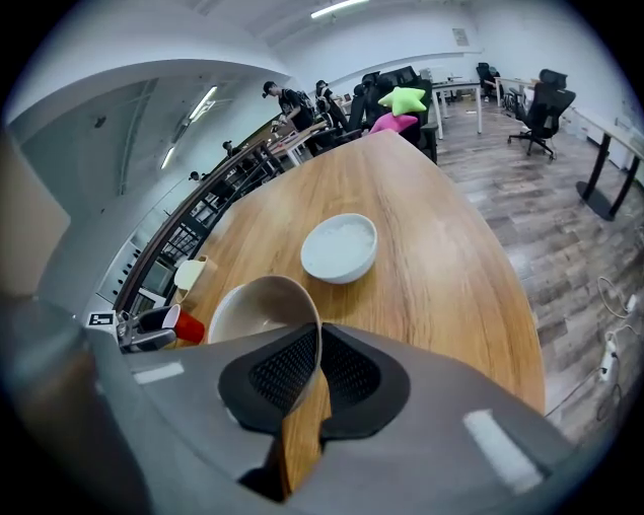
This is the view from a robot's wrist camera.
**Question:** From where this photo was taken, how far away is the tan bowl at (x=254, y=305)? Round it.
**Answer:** 14 centimeters

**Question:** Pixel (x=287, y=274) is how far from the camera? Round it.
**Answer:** 27 centimeters

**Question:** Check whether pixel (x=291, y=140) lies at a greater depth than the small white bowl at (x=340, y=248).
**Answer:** yes

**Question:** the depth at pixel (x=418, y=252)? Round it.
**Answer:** 18 centimeters

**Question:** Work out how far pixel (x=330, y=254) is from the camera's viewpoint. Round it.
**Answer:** 21 centimeters

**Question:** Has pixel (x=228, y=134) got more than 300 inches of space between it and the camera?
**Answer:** no

